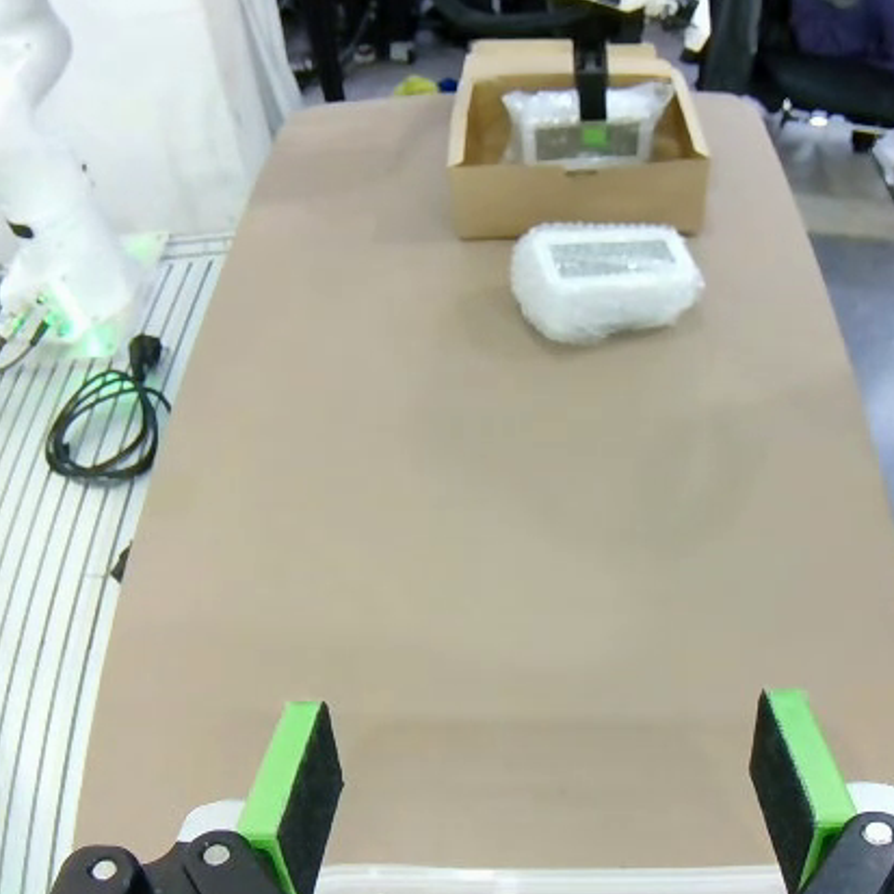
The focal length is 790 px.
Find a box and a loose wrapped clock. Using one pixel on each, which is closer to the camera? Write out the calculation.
Box: pixel (576, 193), depth ~ 70.1 cm
Loose wrapped clock: pixel (602, 282), depth ~ 62.0 cm
Depths: 62.0 < 70.1
Closer: loose wrapped clock
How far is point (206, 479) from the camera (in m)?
0.60
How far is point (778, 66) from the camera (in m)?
2.00
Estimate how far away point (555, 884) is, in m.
0.35
